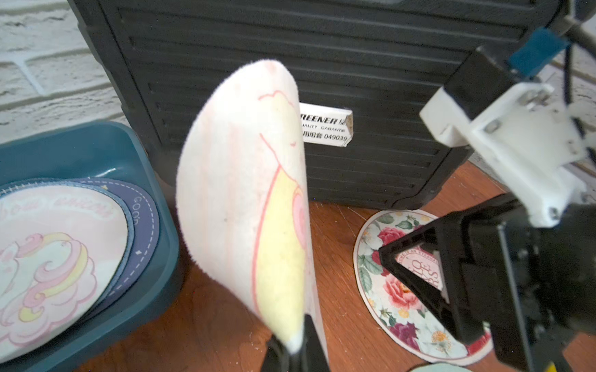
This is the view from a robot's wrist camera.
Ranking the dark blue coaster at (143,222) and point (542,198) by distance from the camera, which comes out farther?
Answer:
dark blue coaster at (143,222)
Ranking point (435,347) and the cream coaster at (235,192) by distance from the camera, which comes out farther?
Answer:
point (435,347)
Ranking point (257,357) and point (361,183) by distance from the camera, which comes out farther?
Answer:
point (361,183)
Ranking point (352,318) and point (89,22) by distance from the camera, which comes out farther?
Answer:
point (352,318)
